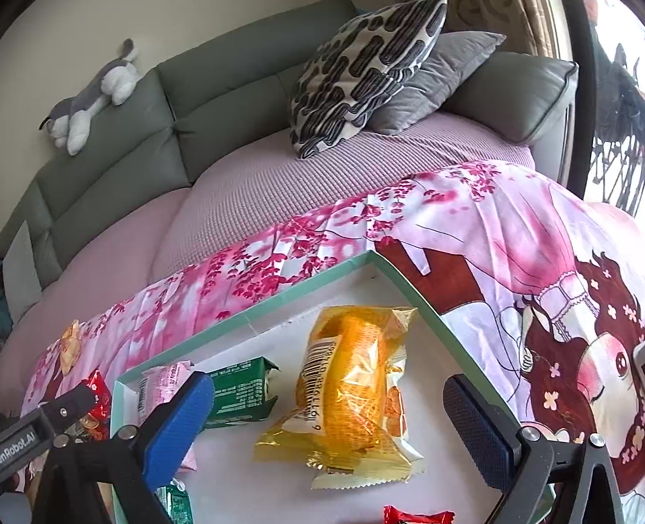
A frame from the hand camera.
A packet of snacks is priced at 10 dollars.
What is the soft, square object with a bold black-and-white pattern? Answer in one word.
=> Pillow
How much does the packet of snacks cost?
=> The packet of snacks costs 10 dollars.
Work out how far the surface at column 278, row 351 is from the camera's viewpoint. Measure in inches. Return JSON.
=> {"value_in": 8.4}
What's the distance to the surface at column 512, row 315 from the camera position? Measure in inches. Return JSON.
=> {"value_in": 6.8}
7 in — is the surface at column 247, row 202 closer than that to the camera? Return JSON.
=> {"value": false}
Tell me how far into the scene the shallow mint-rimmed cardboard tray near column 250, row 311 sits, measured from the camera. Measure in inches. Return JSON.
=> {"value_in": 8.8}
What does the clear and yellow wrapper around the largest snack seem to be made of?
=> Thin plastic film
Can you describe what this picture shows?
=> Two black gripper fingers reach toward a green-edged tray of packaged snacks, set on a pink anime-style blanket in front of a grey padded headboard with pillows and a stuffed toy.
